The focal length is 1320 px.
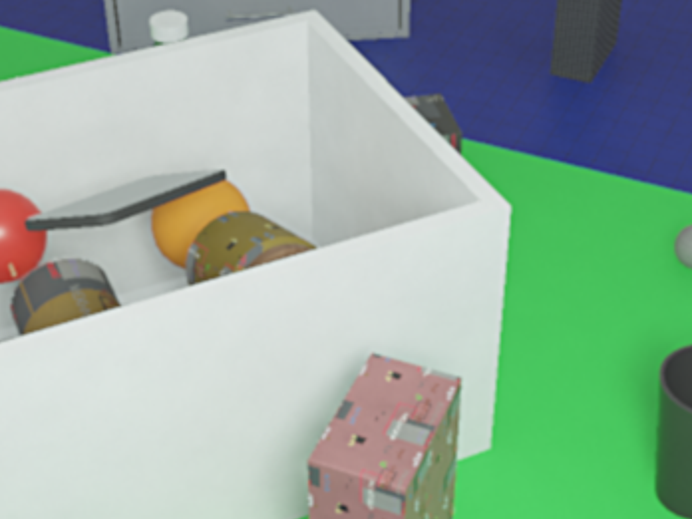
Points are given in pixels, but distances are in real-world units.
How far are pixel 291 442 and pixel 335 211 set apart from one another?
0.915ft

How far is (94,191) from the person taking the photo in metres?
1.05

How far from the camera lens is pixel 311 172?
1.14 m

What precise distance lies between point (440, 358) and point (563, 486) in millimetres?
142

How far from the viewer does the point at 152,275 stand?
112.4 centimetres

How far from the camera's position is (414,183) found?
0.94 metres

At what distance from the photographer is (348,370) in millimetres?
868

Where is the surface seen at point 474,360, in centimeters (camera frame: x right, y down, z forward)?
(8.9, 7.0, 91.8)

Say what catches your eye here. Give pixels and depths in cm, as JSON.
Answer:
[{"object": "phone", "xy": [124, 201], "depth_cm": 88.5}, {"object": "box", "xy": [382, 514], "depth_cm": 73.6}]

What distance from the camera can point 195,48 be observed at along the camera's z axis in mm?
1016

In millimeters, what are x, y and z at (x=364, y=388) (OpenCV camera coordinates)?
(11, 76, 778)

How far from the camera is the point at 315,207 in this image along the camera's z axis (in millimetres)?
1152

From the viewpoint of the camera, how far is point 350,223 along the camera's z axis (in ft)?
3.55
